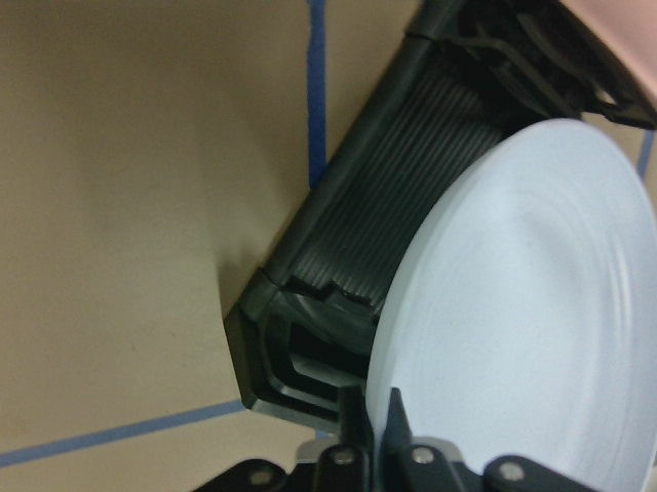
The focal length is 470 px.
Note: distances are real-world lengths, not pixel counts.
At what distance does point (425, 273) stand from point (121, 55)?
0.627 feet

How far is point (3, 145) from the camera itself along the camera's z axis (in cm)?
23.3

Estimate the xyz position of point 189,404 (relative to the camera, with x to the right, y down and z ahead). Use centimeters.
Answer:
(-9.7, 10.8, 32.2)

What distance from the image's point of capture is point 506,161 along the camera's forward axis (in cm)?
16.7

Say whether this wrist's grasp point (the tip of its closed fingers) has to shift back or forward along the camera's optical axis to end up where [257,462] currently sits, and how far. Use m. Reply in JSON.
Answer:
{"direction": "back", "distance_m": 0.052}

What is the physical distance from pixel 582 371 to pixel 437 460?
15.1 cm

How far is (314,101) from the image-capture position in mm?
276

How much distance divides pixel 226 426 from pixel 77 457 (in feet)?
0.32

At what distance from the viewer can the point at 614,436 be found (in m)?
0.22

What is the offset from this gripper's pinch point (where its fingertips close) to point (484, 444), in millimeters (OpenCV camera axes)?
(53, 27, 42)

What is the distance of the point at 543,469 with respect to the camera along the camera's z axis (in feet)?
0.35

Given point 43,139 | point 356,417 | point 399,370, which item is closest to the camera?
point 356,417

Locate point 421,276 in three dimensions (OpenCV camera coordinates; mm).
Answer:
(27, 10, 147)

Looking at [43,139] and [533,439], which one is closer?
[533,439]

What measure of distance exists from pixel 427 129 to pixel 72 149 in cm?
19.9

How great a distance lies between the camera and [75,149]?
244 millimetres

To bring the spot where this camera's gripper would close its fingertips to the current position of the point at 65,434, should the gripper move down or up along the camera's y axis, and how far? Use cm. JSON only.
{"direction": "down", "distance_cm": 6.2}

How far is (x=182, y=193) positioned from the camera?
10.63 inches

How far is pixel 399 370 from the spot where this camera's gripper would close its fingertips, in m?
0.02

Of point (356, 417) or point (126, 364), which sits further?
point (126, 364)

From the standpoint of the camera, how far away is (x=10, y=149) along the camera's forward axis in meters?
0.23

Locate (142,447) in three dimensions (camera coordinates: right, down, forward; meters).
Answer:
(-0.130, 0.138, 0.322)

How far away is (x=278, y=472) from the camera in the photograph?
10.8 cm

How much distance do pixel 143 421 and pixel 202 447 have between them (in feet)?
0.16

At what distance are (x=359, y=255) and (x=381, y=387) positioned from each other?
0.553 feet

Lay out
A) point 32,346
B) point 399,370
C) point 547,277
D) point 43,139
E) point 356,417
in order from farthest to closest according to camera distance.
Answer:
point 32,346
point 43,139
point 547,277
point 399,370
point 356,417
